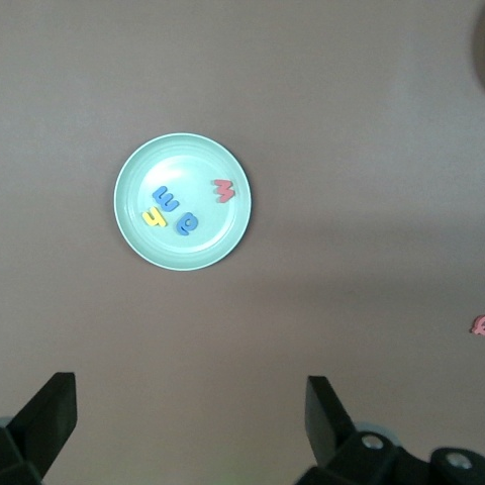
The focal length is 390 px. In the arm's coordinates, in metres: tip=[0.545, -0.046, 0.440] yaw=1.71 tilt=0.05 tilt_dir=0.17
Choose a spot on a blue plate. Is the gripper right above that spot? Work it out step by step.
Blue plate: pixel (183, 196)
Going straight down, the gripper lands at: (209, 248)
Offset right in the image ~ -0.036 m
Offset up in the image ~ 0.079 m
Image right, in the arm's axes = (cos(yaw), sin(yaw)) = (cos(1.71), sin(1.71)) = (-0.139, 0.990)
Image up, in the arm's axes = (-sin(yaw), cos(yaw)) = (-0.990, -0.139)
Move = offset right * image right + offset up * image up = -0.036 * (-0.139, 0.990) + 0.079 * (-0.990, -0.139) = (-0.073, -0.047) m
Goal = tip + move = (0.545, -0.046) + (-0.073, -0.047) = (0.472, -0.093) m
Distance to move = sqrt((-0.073)**2 + (-0.047)**2) = 0.087 m
Lined up (within 0.02 m)? 0.087 >= 0.02, so no
